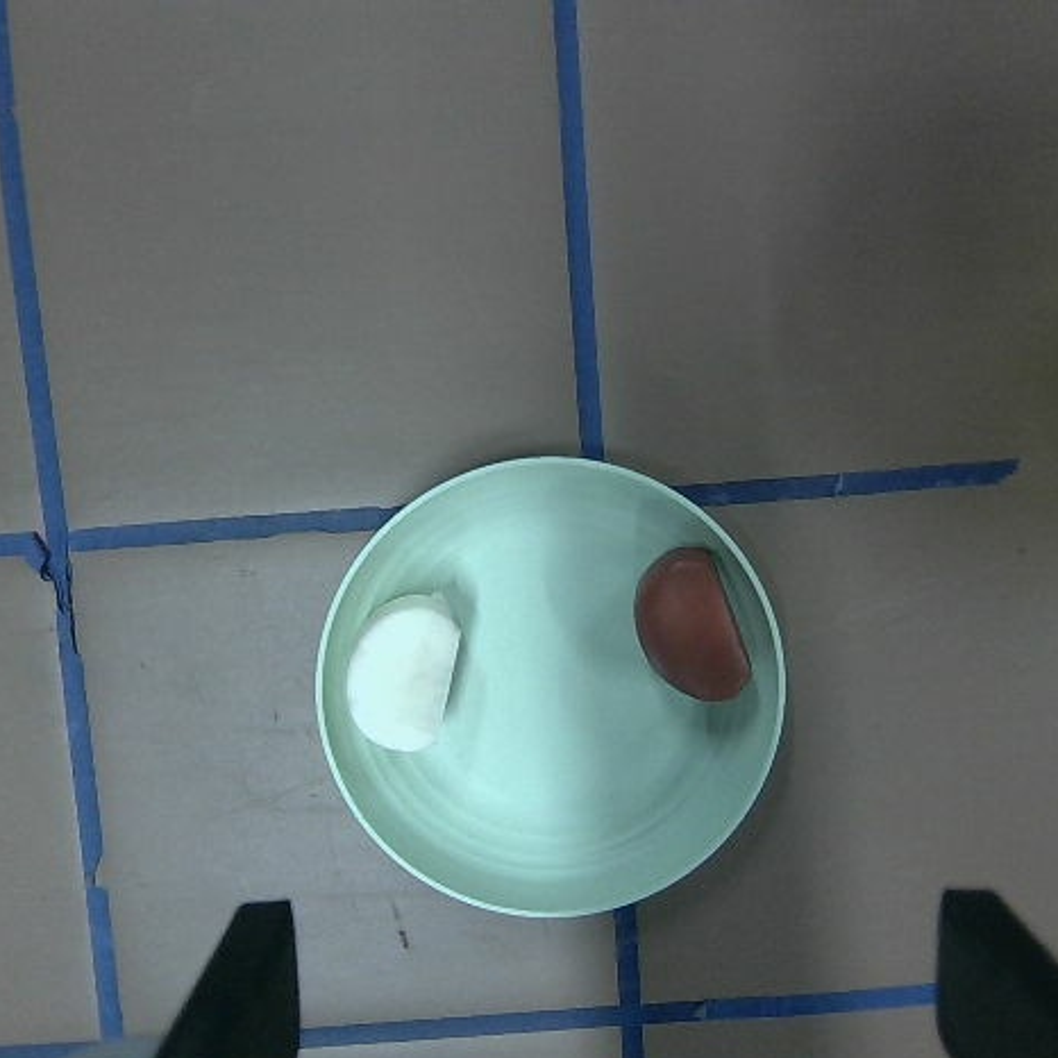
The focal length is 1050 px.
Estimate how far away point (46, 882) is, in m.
0.48
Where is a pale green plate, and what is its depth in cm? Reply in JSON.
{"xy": [580, 784], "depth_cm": 47.6}
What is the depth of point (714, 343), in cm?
46.1
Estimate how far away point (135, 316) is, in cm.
45.9
